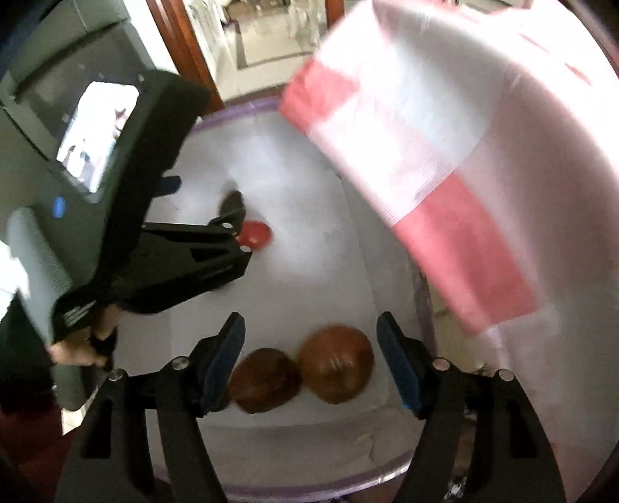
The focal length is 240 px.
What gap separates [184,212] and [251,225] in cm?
12.7

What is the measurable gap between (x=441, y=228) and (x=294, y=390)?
0.179 meters

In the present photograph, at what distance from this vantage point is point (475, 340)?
3.16 inches

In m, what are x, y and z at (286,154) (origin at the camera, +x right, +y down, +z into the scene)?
(-0.030, -0.127, 0.276)

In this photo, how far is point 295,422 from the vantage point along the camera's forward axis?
204mm

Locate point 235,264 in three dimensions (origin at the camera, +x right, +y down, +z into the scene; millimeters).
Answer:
(-43, 4, 132)

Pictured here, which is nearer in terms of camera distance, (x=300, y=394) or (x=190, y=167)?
(x=300, y=394)

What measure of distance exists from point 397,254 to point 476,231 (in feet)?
0.432

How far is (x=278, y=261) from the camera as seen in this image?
27.2 centimetres

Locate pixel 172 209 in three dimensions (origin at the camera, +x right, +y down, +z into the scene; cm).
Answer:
(-19.3, -6.7, 28.7)

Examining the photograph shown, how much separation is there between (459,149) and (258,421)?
28.2 cm

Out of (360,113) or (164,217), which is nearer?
(360,113)

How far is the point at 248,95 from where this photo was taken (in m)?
1.202

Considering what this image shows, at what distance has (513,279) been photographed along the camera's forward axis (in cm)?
6.2

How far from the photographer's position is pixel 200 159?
251 millimetres

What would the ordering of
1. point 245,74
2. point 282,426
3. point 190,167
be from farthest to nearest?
1. point 245,74
2. point 190,167
3. point 282,426

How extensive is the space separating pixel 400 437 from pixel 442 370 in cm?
10.9

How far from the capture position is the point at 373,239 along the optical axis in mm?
266

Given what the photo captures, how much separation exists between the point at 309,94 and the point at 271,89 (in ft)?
4.846

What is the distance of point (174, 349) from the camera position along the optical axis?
0.232 meters

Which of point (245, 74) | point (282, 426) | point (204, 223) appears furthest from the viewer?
point (245, 74)

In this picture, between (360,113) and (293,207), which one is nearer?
(360,113)

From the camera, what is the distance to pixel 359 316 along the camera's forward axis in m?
0.241
